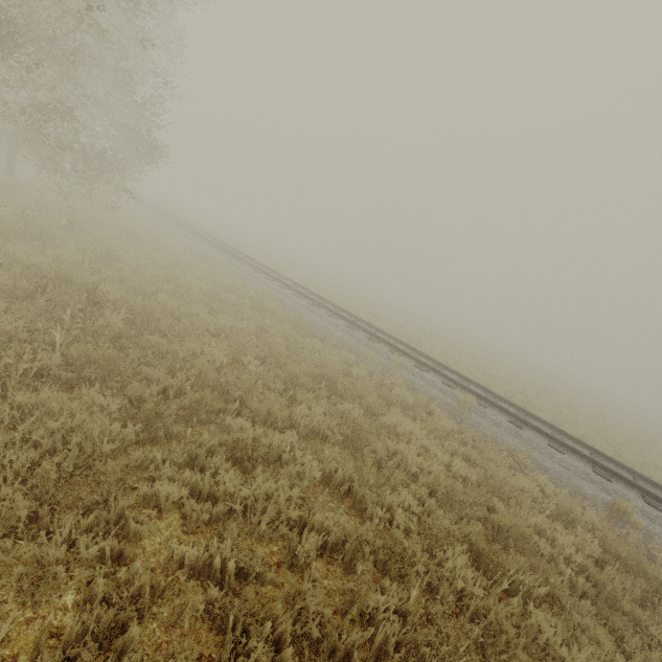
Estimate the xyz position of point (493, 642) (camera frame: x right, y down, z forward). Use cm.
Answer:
(170, 326, 350)

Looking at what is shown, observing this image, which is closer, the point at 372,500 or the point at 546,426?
the point at 372,500

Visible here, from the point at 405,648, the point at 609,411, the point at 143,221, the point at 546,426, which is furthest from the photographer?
the point at 609,411

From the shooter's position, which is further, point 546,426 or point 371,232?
point 371,232

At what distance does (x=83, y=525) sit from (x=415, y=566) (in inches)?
131

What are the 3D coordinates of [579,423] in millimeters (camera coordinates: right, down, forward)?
(11777, 4343, 15779)

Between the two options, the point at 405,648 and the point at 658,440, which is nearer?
the point at 405,648

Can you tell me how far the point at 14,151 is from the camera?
14238 mm

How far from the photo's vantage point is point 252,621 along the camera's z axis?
267 centimetres

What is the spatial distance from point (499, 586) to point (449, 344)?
61.4ft

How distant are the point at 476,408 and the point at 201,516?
8489 mm

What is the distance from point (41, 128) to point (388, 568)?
1347 centimetres

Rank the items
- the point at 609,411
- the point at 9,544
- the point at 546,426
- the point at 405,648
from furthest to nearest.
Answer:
the point at 609,411 → the point at 546,426 → the point at 405,648 → the point at 9,544

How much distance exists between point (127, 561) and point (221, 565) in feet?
2.57

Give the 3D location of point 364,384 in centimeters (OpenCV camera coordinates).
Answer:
(87, 138, 866)

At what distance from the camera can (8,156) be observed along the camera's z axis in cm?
1423

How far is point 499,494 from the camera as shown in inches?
249

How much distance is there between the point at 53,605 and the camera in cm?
250

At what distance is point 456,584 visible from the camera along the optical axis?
3.60 m

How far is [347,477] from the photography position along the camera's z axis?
4812 millimetres

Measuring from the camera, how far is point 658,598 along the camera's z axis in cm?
537
